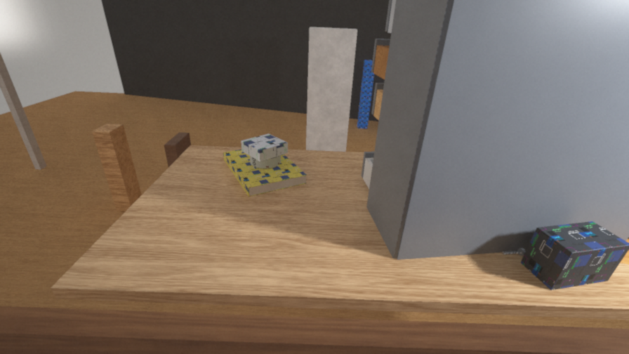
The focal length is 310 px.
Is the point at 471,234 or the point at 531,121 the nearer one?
the point at 531,121

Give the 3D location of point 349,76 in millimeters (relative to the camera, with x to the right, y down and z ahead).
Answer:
(247, -702, 2136)

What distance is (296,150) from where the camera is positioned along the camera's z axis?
1.013 meters

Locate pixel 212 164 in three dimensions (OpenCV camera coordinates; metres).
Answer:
(-0.299, -0.036, 0.896)

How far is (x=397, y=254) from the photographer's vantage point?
0.570 m

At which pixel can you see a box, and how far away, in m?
(264, 147), 0.792 m

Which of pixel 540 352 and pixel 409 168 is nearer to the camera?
pixel 540 352

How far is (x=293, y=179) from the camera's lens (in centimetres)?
79.4

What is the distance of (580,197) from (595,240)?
86 mm

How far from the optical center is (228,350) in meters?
0.202

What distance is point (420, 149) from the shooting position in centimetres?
47.3

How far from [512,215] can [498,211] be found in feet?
0.107

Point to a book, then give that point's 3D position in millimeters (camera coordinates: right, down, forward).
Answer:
(263, 178), at (-130, 3, 783)

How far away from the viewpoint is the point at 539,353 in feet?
0.657

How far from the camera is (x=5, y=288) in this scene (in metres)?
1.553

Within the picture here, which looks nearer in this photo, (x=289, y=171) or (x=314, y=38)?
(x=289, y=171)

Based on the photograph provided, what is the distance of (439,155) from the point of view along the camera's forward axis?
47.8 cm

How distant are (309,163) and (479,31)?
23.57 inches

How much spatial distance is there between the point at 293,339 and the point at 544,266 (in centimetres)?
53.0
